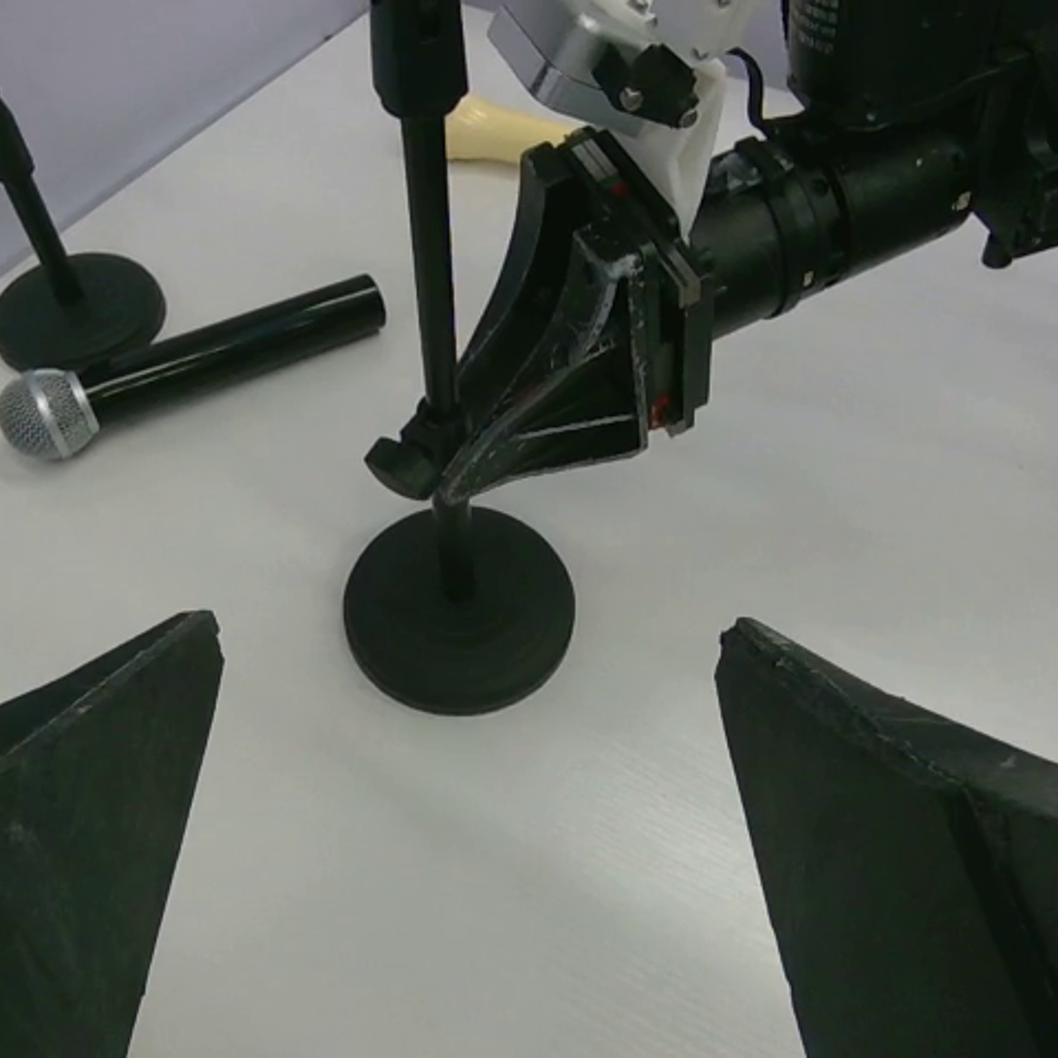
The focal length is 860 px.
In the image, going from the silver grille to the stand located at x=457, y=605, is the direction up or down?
down

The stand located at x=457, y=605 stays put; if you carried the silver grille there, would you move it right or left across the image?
right

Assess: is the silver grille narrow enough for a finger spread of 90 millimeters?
yes

